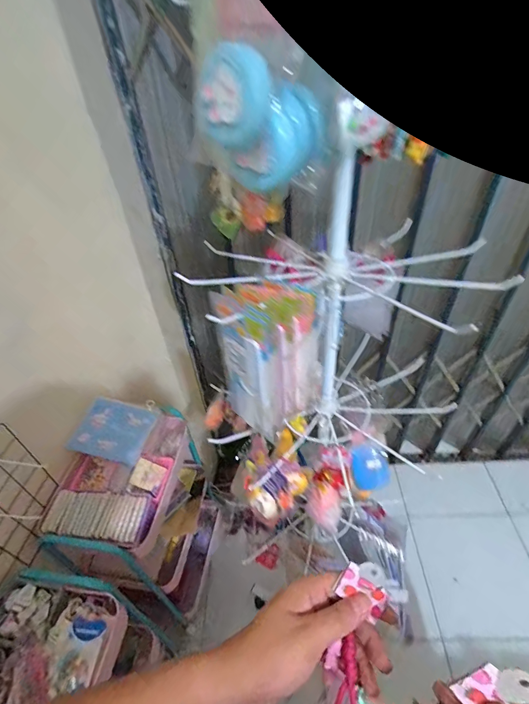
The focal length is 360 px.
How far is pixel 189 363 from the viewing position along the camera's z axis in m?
1.18

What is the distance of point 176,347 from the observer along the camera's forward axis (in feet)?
3.70

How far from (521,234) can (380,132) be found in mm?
835

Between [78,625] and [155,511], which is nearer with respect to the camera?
[78,625]

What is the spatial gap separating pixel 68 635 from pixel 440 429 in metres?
1.36

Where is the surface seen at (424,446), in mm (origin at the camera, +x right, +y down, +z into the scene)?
(673, 397, 1529)

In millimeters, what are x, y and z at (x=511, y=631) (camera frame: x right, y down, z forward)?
(754, 857, 1108)

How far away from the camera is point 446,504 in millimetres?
1505

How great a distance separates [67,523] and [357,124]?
36.98 inches

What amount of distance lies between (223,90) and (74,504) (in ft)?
2.96

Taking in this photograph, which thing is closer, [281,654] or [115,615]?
[281,654]

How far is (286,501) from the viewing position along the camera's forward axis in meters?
0.53

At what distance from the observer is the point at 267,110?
258mm

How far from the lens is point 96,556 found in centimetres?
101.9

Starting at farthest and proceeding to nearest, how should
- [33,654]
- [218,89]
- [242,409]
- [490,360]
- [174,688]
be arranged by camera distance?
[490,360] → [33,654] → [242,409] → [174,688] → [218,89]

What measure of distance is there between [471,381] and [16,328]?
1364 millimetres

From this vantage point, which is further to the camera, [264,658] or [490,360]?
[490,360]

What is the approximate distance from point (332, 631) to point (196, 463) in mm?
946

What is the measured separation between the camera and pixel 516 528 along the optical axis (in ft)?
4.66

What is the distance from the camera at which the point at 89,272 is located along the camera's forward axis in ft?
2.67

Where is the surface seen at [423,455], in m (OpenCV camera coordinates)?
(0.722, 0.469, 1.644)

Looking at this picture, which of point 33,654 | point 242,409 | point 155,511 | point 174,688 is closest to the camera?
point 174,688

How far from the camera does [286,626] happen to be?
30.4cm
